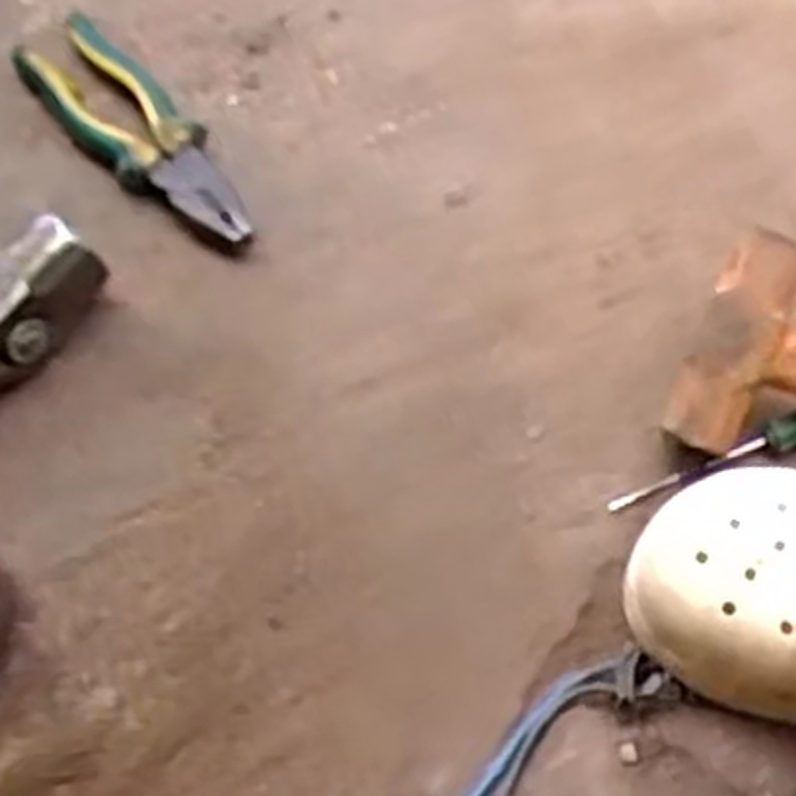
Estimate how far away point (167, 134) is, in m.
0.731
